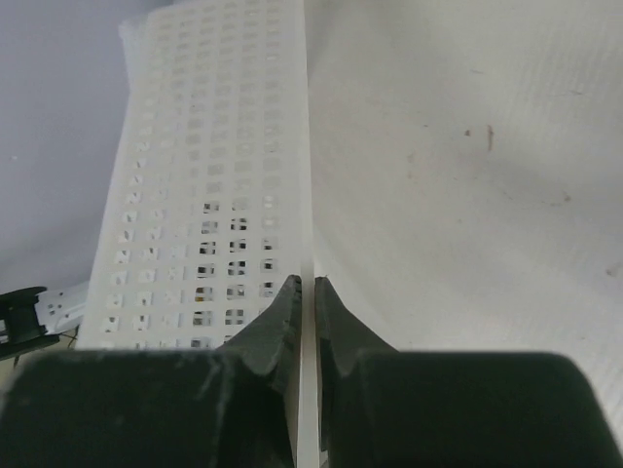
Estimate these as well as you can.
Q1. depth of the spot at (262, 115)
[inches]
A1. 8.2 inches

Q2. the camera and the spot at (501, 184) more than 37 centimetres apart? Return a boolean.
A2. false

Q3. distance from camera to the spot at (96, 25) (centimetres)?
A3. 65.1 centimetres

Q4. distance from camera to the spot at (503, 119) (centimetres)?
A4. 22.1 centimetres

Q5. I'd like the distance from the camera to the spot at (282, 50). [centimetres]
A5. 22.5 centimetres

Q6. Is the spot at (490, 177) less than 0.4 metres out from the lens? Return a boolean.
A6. true

